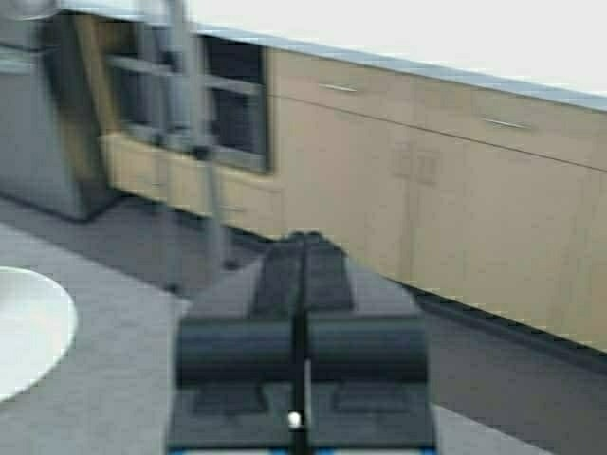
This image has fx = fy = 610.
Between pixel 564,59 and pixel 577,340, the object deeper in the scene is pixel 577,340.
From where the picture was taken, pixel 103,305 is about 5.8 feet away.
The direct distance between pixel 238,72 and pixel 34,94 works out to 2.1 feet.
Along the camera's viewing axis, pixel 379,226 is 5.6 feet out.
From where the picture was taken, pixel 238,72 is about 5.5 feet away.
